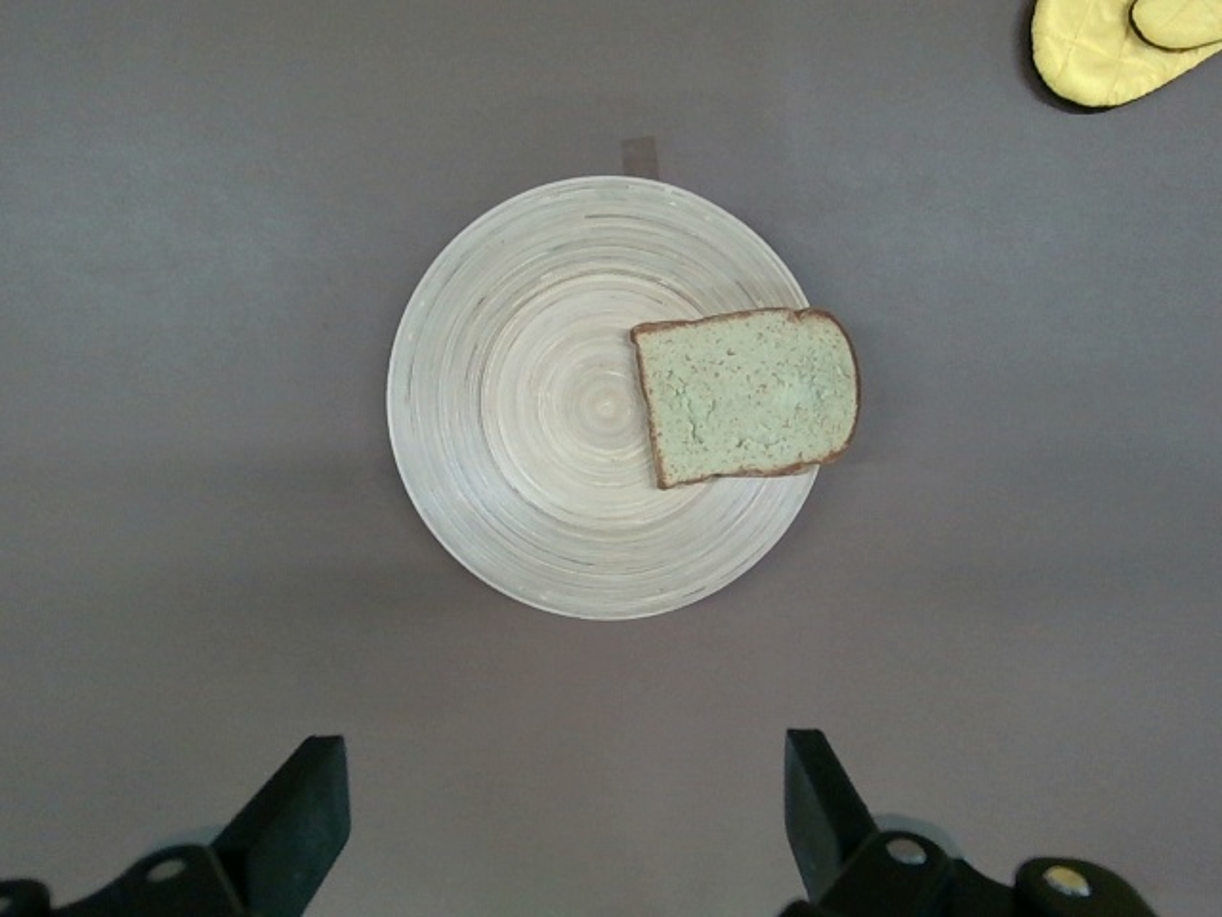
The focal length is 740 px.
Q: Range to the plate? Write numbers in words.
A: fifty-three centimetres
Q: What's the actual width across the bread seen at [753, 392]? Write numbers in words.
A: fourteen centimetres
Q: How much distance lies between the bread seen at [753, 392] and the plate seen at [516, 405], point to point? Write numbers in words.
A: seventeen centimetres
